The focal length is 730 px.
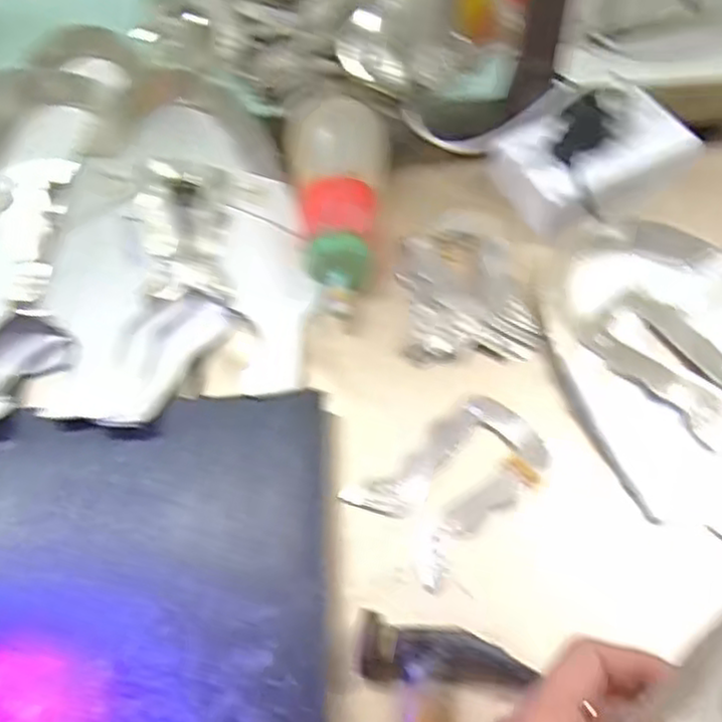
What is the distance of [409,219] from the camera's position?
0.508 metres

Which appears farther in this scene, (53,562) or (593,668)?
(53,562)

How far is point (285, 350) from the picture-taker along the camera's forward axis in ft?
1.542

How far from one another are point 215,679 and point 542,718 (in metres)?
0.172

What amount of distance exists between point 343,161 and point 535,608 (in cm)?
31.6

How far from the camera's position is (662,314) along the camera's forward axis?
466 millimetres

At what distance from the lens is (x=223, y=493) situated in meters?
0.399

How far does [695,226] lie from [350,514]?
0.303m

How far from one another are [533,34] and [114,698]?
0.464 metres

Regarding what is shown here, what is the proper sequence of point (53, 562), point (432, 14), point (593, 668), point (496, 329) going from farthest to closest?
point (432, 14)
point (496, 329)
point (53, 562)
point (593, 668)

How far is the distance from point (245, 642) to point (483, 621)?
0.406 ft

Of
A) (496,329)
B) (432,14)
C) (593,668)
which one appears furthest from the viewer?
(432,14)

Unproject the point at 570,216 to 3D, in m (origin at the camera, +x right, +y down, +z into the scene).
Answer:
(0.143, -0.098, 0.496)

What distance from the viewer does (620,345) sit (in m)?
0.452

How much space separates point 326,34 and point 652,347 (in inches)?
12.27

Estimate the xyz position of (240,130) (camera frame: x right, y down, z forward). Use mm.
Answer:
(-87, -168, 529)

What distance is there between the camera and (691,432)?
0.424 m

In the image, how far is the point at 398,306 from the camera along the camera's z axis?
1.572 feet

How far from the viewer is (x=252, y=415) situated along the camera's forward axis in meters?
0.429

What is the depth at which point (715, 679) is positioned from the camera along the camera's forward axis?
26.7 centimetres

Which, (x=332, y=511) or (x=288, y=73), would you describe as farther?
(x=288, y=73)

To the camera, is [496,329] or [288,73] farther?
[288,73]

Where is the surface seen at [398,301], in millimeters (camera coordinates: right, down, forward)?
(25, -39, 481)
